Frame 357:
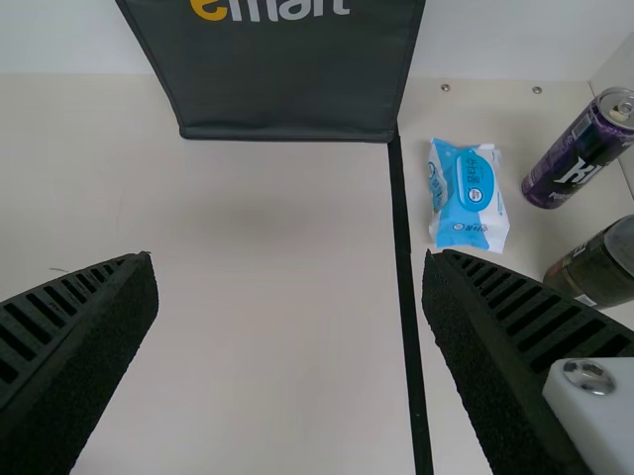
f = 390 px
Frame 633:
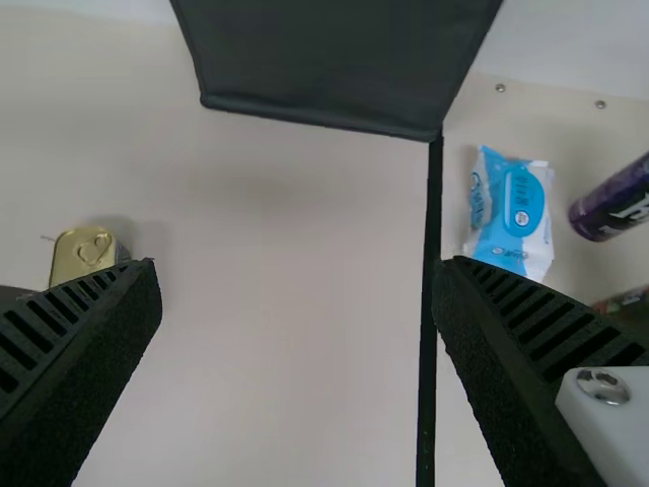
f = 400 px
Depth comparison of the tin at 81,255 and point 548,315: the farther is the tin at 81,255.
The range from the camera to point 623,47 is 19.1 inches.
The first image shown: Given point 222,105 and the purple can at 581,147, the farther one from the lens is point 222,105.
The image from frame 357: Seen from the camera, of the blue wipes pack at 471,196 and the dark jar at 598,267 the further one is the blue wipes pack.
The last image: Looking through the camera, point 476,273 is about 4.1 inches away.
